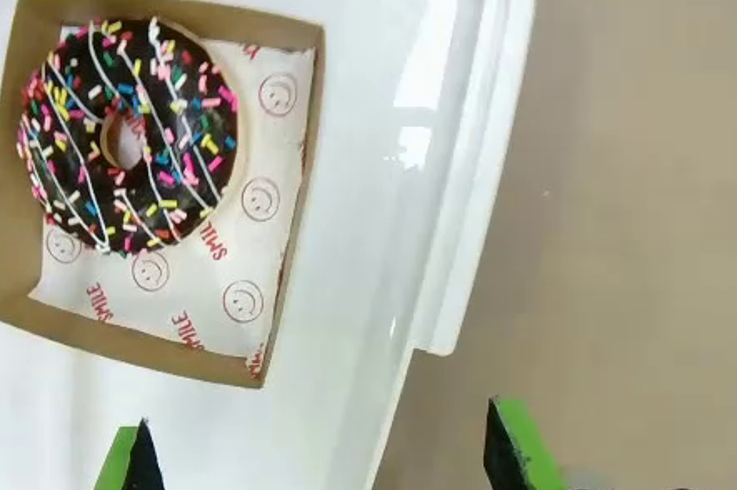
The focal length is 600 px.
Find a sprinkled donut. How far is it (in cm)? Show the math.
Position in the image: (135, 74)
Edges: (128, 20), (128, 254)
Size in the image = 254 - 20 = 234 px
True size: about 8.9 cm
Depth = focal length * true size / size in the image = 600 * 8.9 / 234 = 22.8 cm
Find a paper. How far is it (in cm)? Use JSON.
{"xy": [202, 292], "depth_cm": 25.7}
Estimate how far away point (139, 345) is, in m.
0.25
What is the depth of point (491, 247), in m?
0.25
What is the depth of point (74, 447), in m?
0.29
